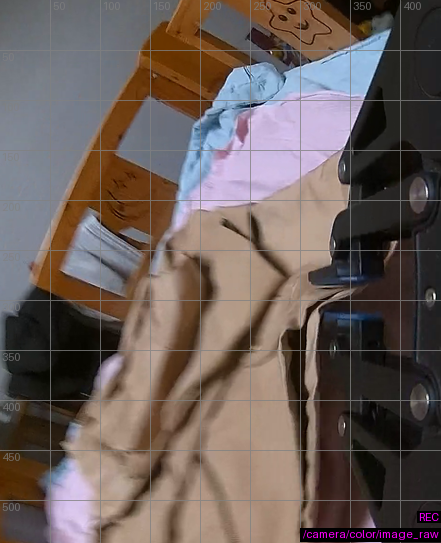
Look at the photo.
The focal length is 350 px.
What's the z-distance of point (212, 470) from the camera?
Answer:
Around 11.0 inches.
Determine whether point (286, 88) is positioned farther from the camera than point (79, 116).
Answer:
no
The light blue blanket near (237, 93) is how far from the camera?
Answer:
Somewhere near 22.4 inches.
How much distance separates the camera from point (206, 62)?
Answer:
That's 24.5 inches.
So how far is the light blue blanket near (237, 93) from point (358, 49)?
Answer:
I'd say 9.8 inches.
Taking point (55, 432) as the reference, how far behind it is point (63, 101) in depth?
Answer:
Point (63, 101) is 37.7 inches farther back.
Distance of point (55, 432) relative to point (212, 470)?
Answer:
Roughly 37.6 inches.
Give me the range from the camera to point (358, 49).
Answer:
14.6 inches.
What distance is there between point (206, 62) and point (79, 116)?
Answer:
approx 68.6 inches
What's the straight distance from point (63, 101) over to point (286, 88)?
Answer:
I'd say 79.1 inches.
